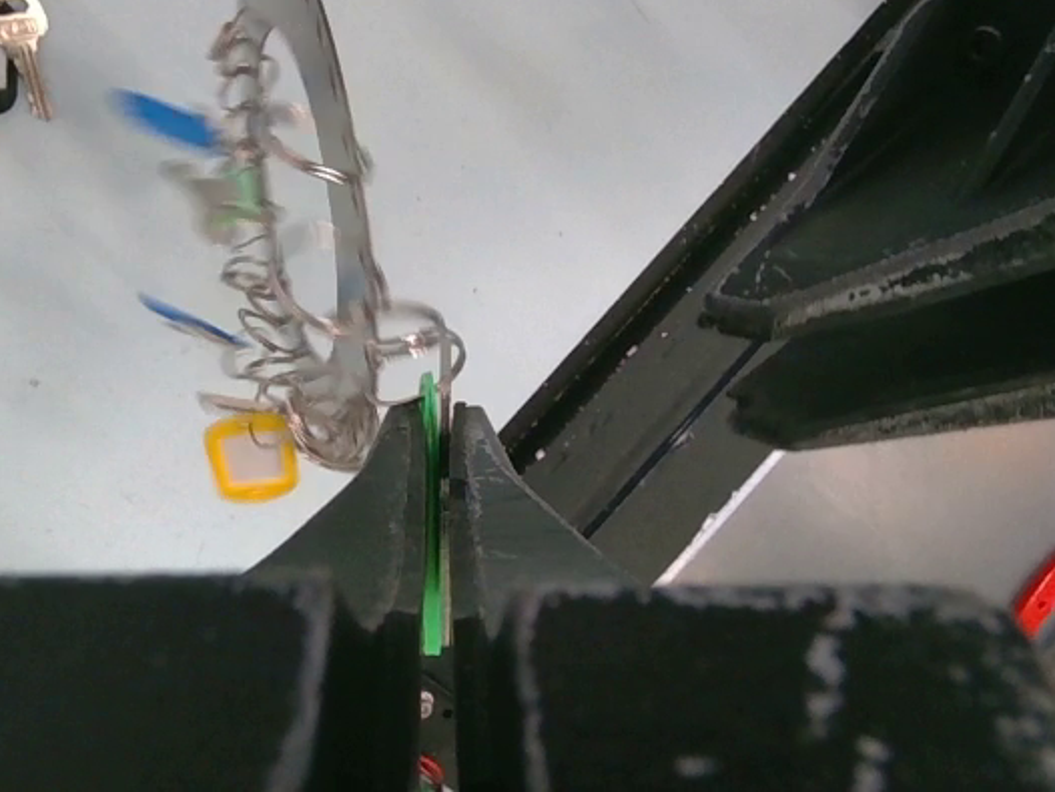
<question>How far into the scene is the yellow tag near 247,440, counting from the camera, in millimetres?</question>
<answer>Around 428 millimeters.</answer>
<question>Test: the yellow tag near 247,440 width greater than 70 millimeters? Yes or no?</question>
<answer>no</answer>
